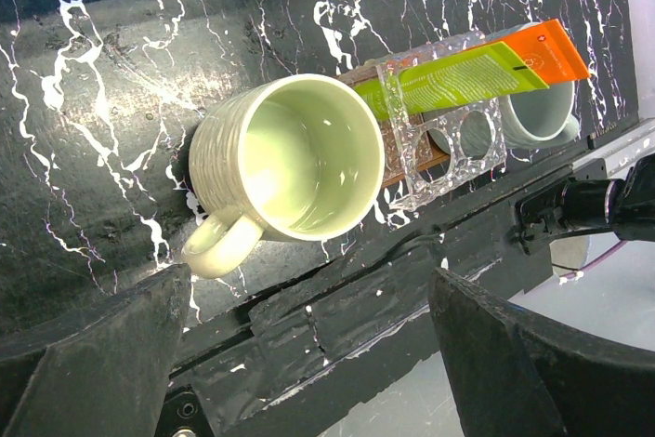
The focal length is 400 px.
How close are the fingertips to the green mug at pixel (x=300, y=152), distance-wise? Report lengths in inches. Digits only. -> 6.4
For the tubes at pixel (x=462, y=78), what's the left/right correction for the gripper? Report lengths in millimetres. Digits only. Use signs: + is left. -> -84
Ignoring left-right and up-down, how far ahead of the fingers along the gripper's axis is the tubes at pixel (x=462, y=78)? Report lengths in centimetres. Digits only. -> 12.1
